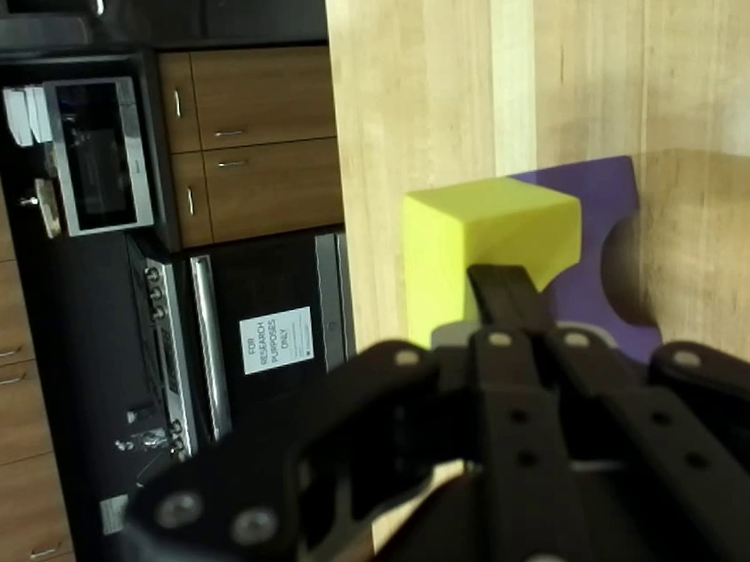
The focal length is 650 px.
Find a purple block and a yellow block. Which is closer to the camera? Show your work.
Purple block: pixel (599, 182), depth: about 21.3 cm
Yellow block: pixel (500, 220), depth: about 17.0 cm
Depths: 17.0 < 21.3
Closer: yellow block
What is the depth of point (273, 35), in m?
2.290
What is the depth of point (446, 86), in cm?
30.7
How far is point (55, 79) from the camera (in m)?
2.392
